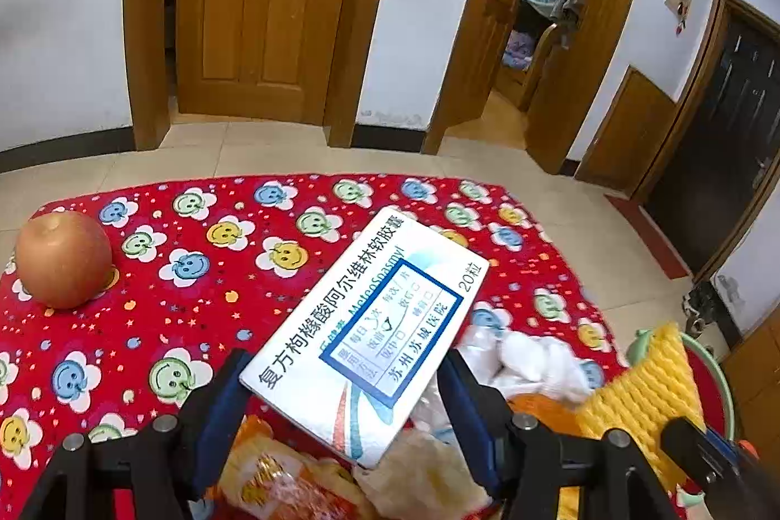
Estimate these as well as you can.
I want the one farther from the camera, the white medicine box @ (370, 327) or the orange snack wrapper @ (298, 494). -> the orange snack wrapper
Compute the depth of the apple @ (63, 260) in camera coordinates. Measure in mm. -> 164 millimetres
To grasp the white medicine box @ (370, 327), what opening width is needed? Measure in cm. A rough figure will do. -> 5 centimetres
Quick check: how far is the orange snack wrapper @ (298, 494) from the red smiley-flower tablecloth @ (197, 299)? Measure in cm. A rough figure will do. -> 14 centimetres
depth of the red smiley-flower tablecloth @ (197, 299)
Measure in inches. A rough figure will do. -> 8 inches
